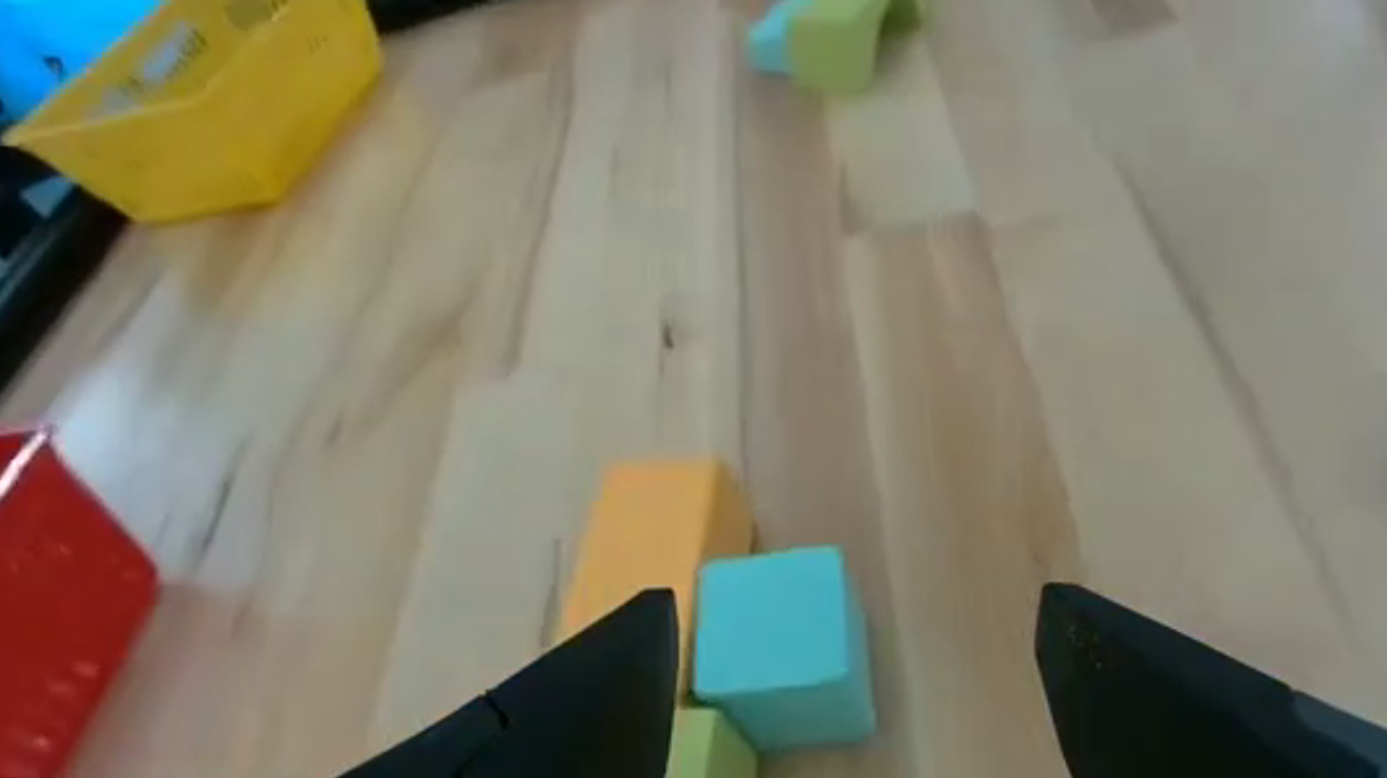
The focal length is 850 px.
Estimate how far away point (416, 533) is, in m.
0.24
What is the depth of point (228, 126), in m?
0.36
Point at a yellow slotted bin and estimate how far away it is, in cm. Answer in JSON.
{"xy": [199, 116], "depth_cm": 35.7}
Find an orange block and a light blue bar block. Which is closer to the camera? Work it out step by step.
Orange block: at (669, 523), depth ≈ 18.4 cm
Light blue bar block: at (779, 612), depth ≈ 16.3 cm
Comparison: 16.3 < 18.4
Answer: light blue bar block
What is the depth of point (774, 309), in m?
0.26
